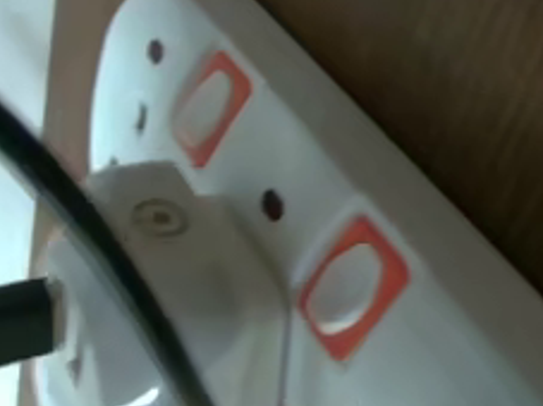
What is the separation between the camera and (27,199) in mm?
379

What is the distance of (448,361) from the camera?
0.379 ft

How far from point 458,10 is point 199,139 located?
59 mm

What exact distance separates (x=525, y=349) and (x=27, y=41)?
0.27 m

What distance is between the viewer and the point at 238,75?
0.16 metres

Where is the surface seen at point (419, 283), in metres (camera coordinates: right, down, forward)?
(0.024, 0.013, 0.122)

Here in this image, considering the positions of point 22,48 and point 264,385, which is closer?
point 264,385

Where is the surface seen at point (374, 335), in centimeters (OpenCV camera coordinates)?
(1.7, 2.2, 12.7)

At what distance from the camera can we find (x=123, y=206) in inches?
5.37

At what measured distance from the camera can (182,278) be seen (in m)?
0.13

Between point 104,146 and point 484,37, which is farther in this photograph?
point 104,146

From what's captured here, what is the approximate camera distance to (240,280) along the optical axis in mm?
139

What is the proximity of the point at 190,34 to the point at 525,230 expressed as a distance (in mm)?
85

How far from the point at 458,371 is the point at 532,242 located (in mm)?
29

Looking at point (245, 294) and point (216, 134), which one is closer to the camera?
point (245, 294)

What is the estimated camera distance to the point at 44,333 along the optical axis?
0.14 m

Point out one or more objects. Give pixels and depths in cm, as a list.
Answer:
- socket [417,357]: 12.0 cm
- white adapter [221,309]: 13.6 cm

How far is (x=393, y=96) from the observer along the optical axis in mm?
156
